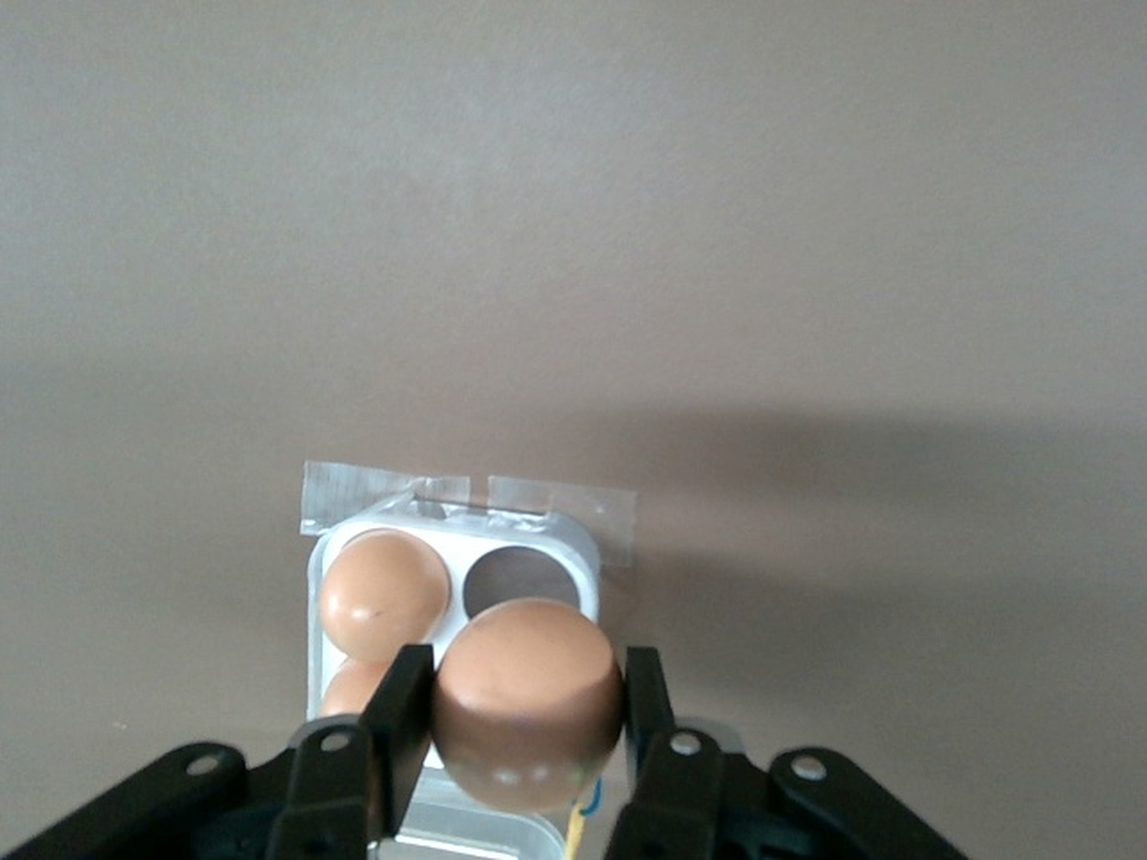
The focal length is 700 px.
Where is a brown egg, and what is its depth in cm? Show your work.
Position in the image: (527, 685)
Edge pixels: (521, 811), (534, 598)
Apparent span = sqrt((534 - 521)^2 + (811 - 598)^2) = 213 px
True span ≈ 4.3 cm
Depth = focal length * true span / apparent span = 700 * 4.3 / 213 = 14.1 cm
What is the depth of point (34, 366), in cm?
28.1
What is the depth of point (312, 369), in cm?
26.7
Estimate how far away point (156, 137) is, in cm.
25.8
